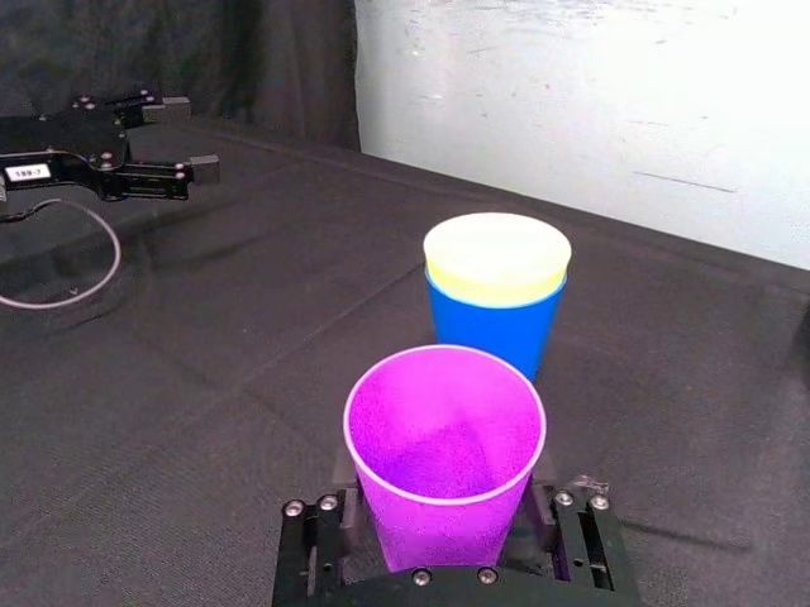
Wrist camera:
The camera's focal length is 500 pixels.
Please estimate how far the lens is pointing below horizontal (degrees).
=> 35°
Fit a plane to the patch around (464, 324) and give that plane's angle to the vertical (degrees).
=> 5°
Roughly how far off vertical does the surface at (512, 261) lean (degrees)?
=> 89°
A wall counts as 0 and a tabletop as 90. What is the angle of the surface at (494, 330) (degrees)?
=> 4°
